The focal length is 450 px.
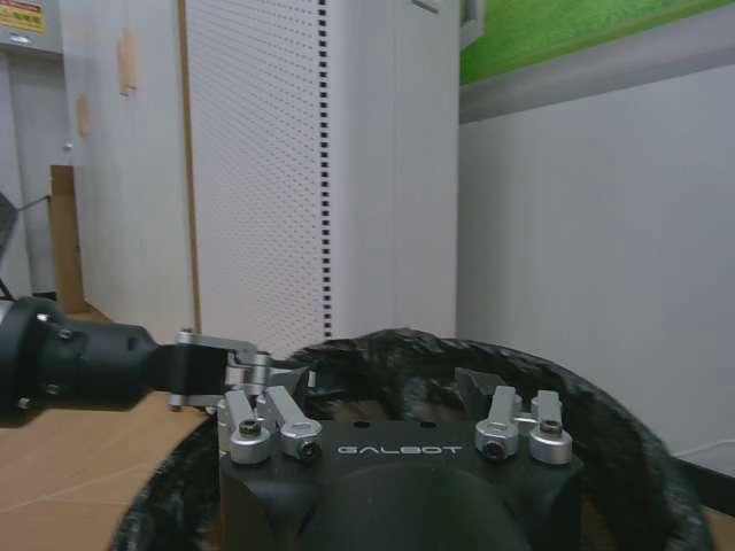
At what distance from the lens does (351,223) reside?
26.00 inches

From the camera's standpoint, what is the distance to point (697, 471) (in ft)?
2.304
